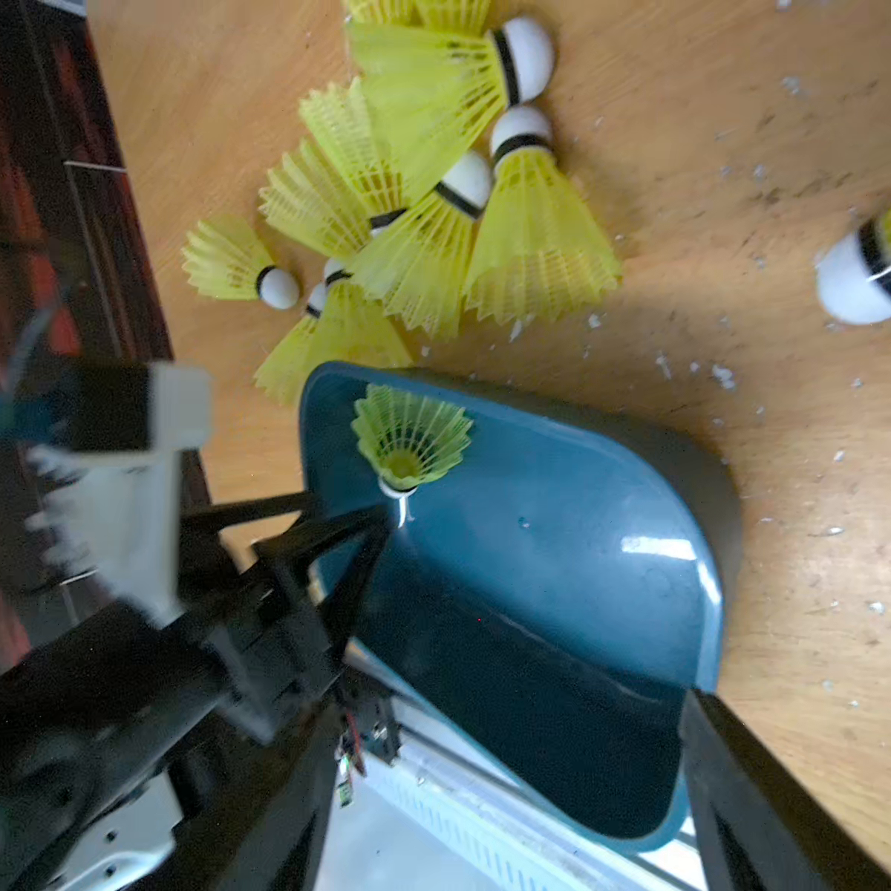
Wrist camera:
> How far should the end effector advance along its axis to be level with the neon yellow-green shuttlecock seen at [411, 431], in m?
0.190 m
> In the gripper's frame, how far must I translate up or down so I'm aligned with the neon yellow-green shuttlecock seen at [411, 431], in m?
Down: 0.032 m
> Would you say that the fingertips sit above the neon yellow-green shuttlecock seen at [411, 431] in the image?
No
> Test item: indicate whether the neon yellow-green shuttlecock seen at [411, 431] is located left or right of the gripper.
Left
